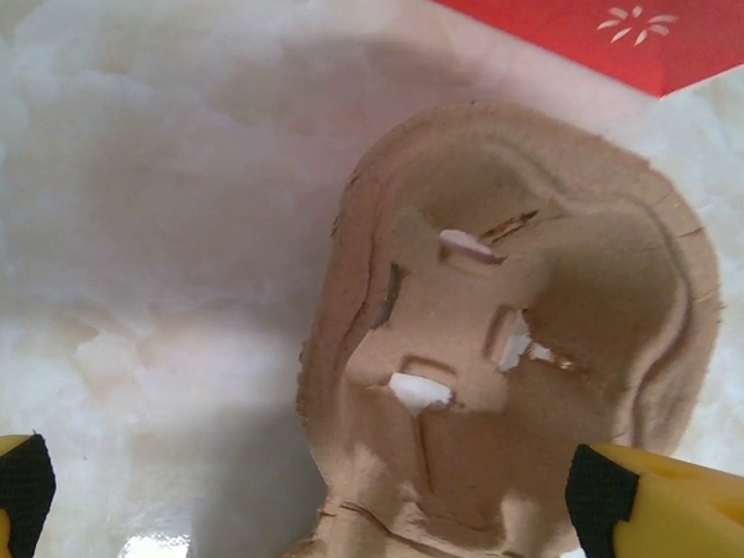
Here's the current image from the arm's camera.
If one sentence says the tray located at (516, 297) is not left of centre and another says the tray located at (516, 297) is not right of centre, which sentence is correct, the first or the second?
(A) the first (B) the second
A
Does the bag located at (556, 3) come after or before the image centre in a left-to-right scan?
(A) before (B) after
B
